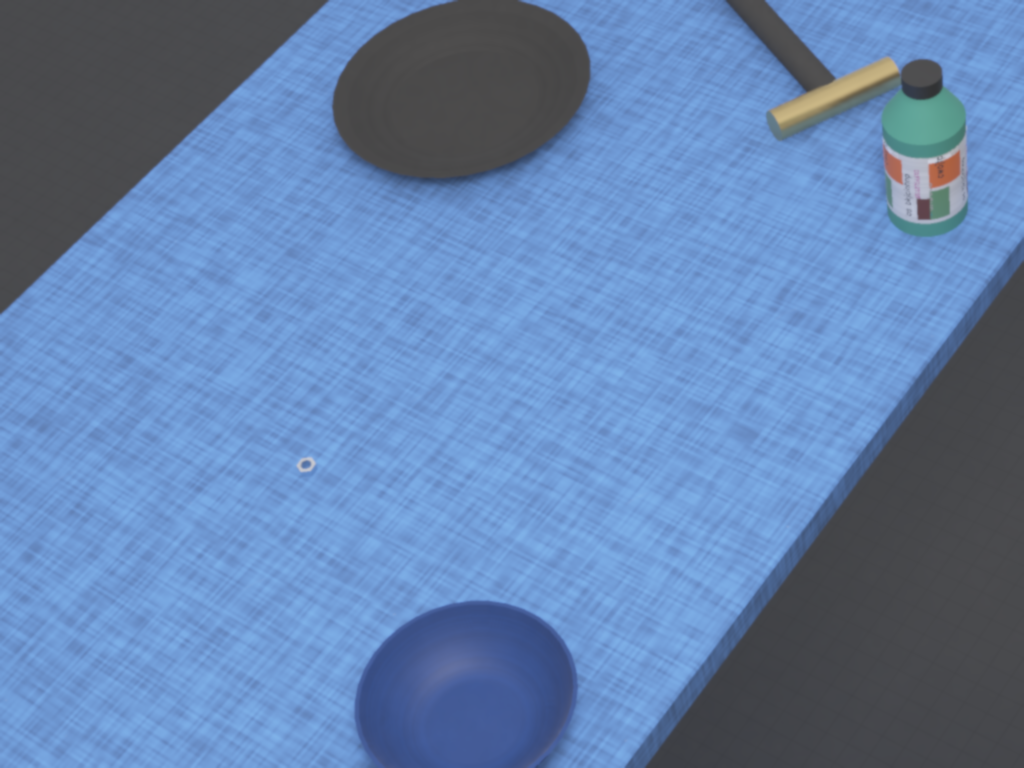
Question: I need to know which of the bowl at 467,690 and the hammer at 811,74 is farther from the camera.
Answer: The hammer

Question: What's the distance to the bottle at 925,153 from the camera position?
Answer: 1.6 metres

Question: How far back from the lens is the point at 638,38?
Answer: 1.9 metres

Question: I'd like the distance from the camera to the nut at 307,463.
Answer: 1.6 metres

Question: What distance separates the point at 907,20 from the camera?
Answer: 1.8 metres

